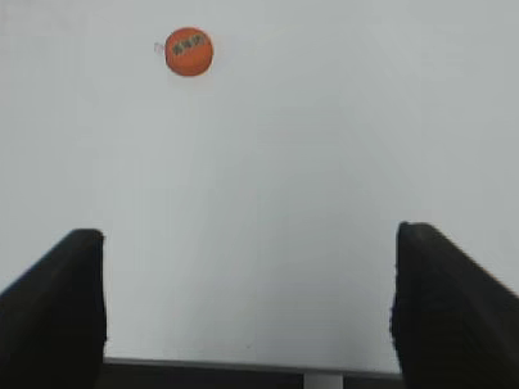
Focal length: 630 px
How wide is the orange cap at (x=189, y=51), for grasping purposes? (Unit: cm)
2.8
